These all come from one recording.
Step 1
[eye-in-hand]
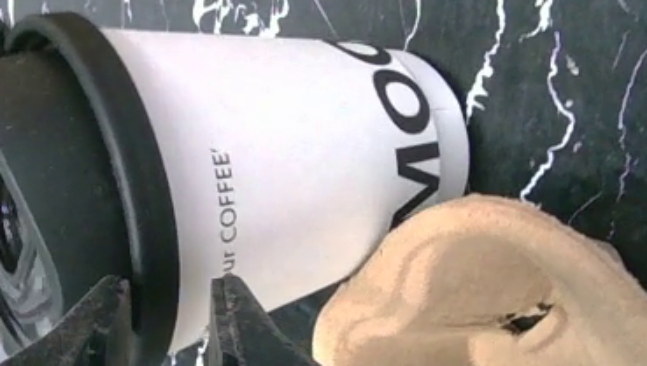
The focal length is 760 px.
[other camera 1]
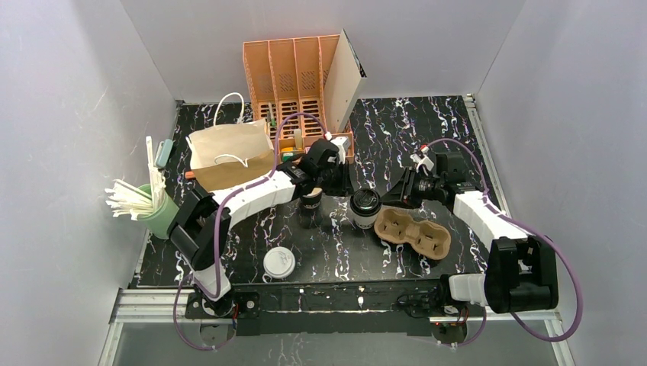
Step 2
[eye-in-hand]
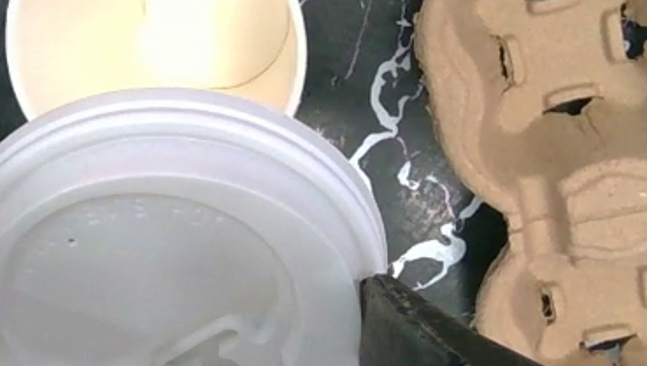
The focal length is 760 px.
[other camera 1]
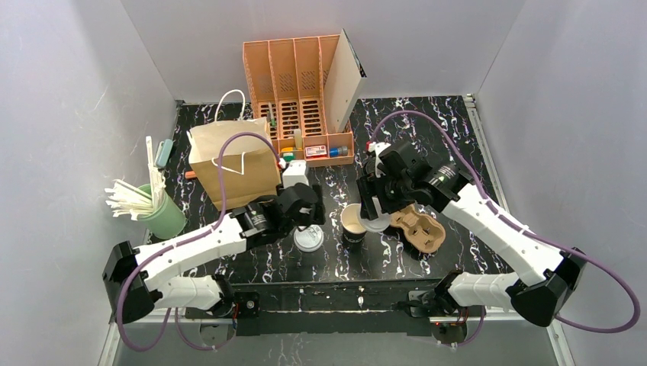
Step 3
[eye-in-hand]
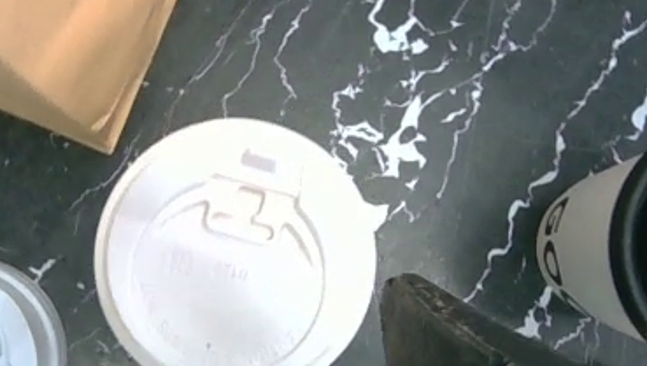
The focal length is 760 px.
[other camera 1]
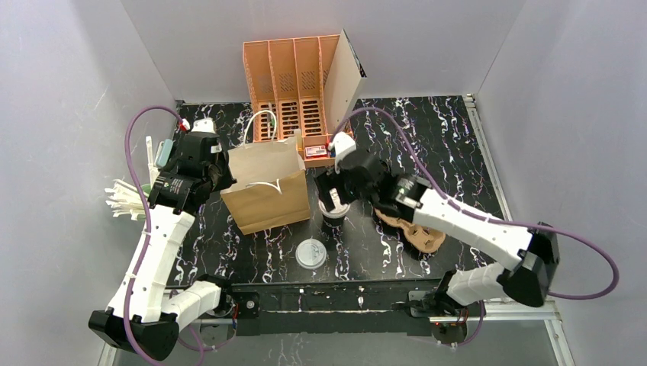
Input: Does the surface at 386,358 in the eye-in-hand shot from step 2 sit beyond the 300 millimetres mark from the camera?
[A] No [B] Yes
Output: [A]
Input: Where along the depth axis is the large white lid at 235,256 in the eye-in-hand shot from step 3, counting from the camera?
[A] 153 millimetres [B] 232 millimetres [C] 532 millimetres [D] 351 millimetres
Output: [B]
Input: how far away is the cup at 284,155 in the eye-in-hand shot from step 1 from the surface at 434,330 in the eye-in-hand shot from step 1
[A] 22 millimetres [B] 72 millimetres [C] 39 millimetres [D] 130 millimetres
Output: [B]
